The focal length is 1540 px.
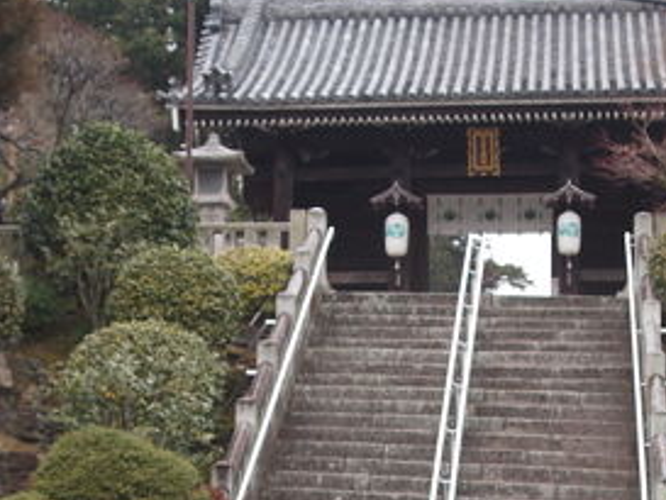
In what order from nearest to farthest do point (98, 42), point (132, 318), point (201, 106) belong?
1. point (132, 318)
2. point (201, 106)
3. point (98, 42)

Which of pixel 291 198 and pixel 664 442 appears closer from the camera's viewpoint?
pixel 664 442

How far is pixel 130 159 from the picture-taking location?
23.4 m

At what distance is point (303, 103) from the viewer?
2888 cm

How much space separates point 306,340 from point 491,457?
3.93 meters

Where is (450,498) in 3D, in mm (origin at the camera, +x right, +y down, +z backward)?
(1266, 2698, -16532)

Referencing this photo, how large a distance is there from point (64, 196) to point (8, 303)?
318 centimetres

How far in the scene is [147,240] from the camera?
22.8 m

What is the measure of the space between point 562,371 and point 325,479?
13.3 ft

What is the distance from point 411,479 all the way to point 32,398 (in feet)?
19.5

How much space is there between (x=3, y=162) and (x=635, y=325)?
22562 mm

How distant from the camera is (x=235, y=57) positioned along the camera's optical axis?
3277 centimetres

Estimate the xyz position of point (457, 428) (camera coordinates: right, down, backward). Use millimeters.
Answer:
(1454, 2082, -17893)

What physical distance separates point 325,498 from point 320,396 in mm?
2461

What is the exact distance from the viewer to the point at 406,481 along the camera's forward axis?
58.4ft

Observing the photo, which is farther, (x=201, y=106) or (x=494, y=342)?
(x=201, y=106)

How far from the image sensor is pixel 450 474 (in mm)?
17621

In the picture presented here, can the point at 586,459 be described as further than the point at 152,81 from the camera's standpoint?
No

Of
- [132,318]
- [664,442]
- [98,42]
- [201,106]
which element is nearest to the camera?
[664,442]

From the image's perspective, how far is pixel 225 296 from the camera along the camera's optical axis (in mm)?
21205

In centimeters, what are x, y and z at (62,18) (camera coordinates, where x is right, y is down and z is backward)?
(-676, -577, -3988)

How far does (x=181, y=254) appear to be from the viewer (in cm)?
2148

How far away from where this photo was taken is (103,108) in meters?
39.6
